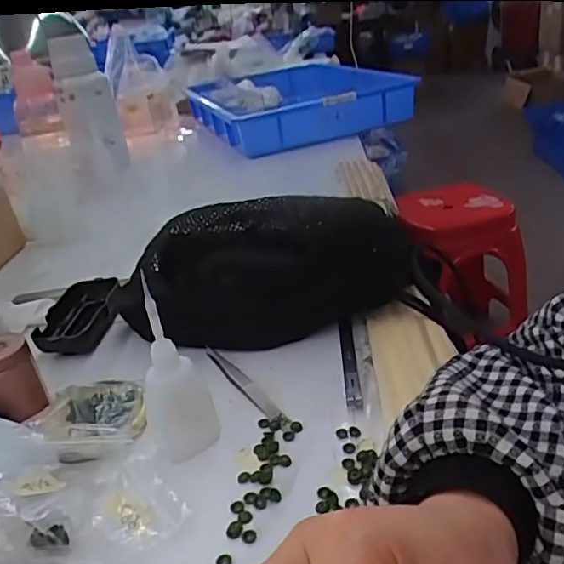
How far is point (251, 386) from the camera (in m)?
0.44
